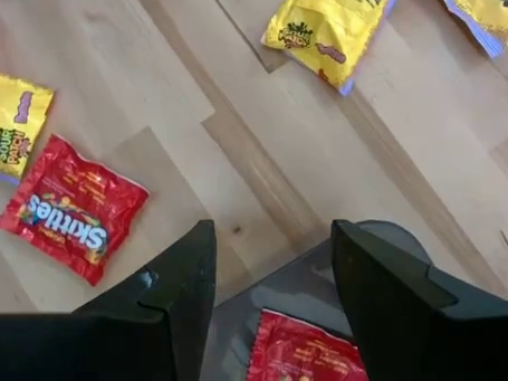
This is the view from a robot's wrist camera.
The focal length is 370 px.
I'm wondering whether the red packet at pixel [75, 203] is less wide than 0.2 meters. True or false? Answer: True.
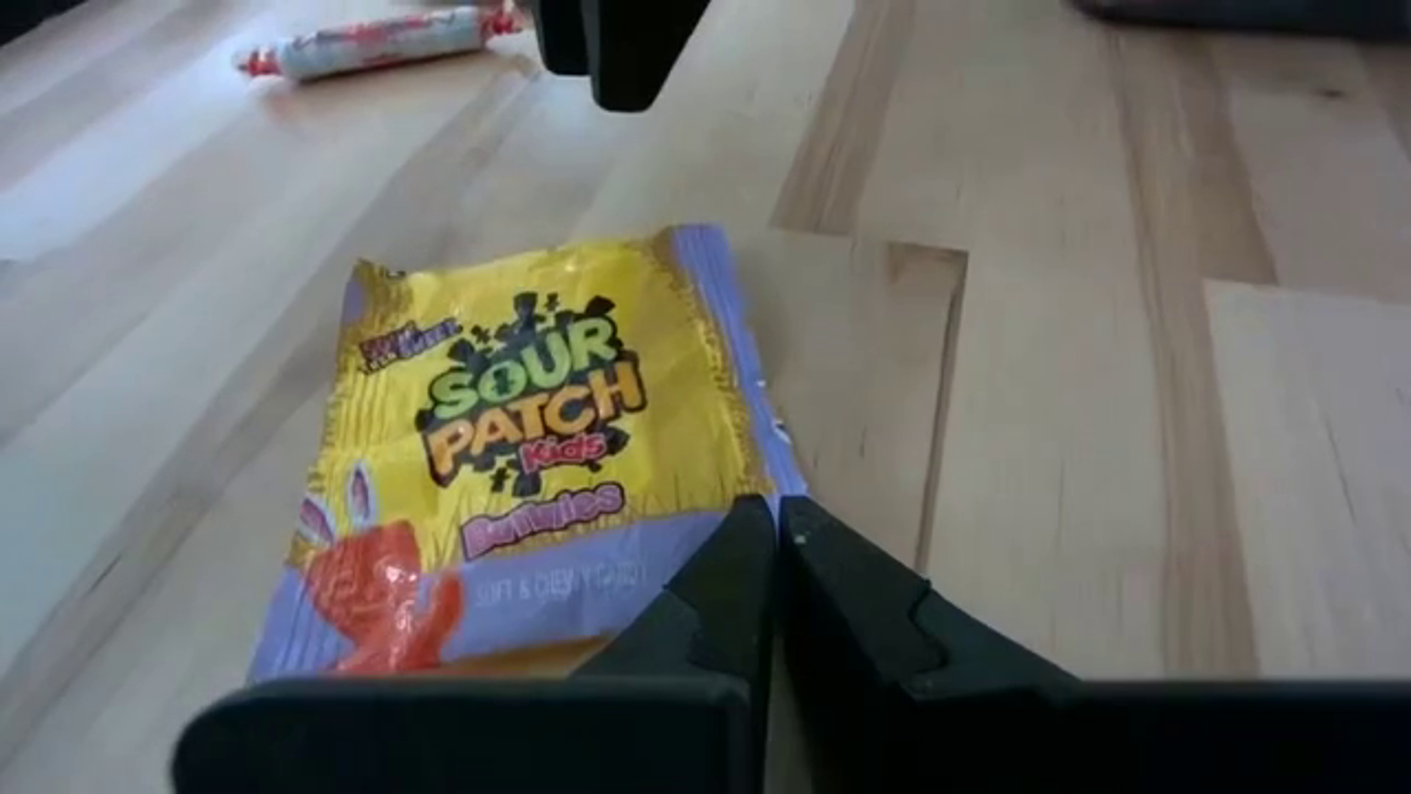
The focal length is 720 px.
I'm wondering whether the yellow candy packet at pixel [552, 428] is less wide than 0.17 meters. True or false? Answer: True.
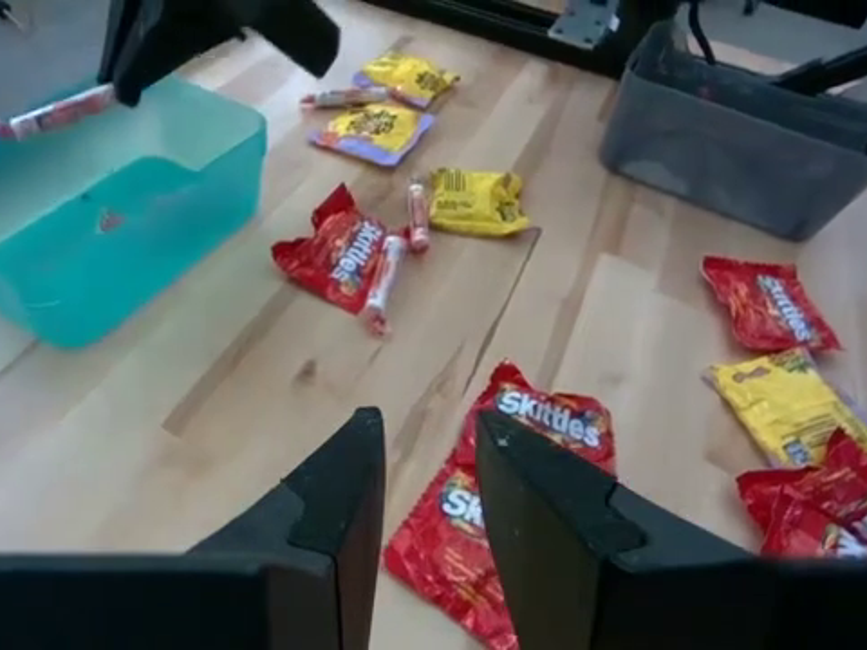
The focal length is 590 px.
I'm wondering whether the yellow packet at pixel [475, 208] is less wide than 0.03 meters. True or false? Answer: False.
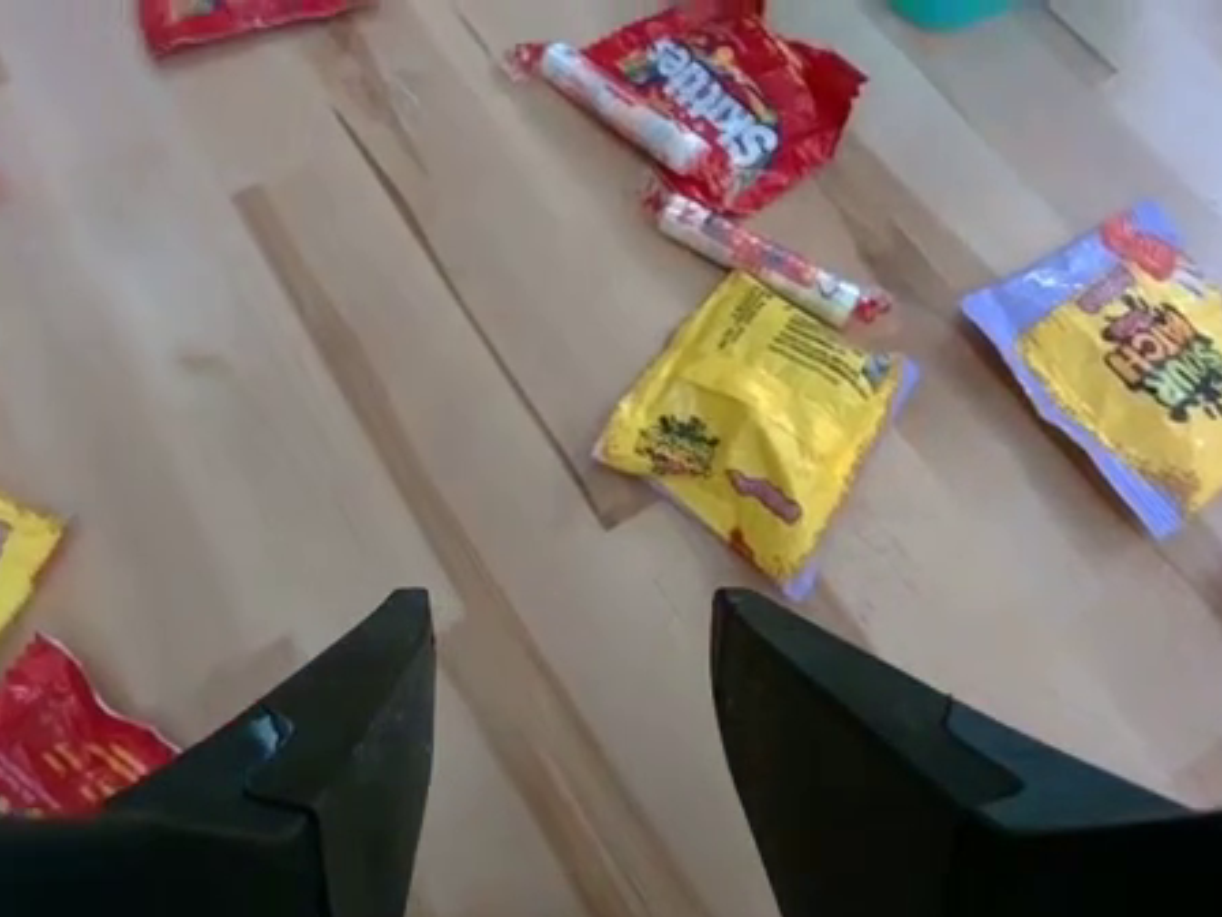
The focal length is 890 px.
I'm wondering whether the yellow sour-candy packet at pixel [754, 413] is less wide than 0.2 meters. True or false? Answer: True.
